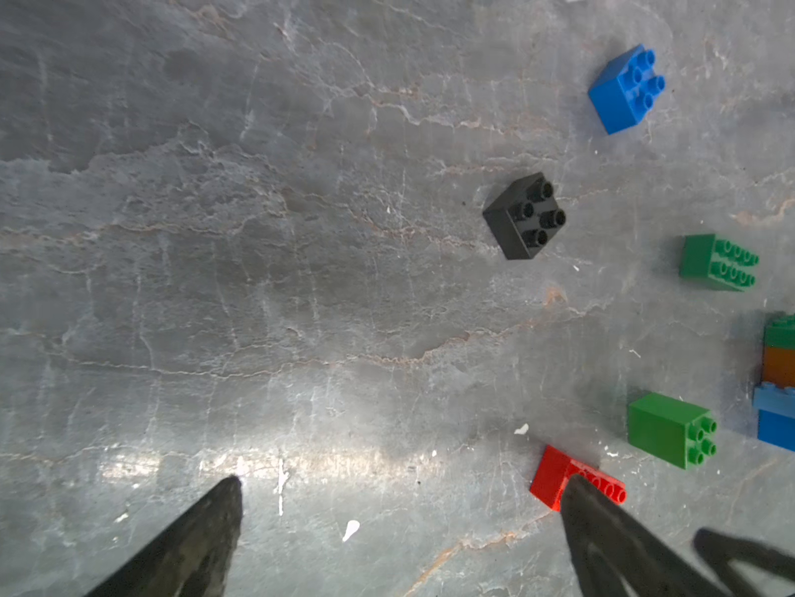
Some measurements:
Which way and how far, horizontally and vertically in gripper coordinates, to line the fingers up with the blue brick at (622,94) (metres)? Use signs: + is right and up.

0.133, 0.102

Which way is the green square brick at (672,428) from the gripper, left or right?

right

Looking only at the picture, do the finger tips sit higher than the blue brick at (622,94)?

no

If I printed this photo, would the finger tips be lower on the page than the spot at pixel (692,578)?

no

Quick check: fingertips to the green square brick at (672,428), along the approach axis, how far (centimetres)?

10.6

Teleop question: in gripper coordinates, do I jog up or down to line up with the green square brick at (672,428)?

down

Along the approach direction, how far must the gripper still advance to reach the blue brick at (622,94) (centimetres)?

16.7

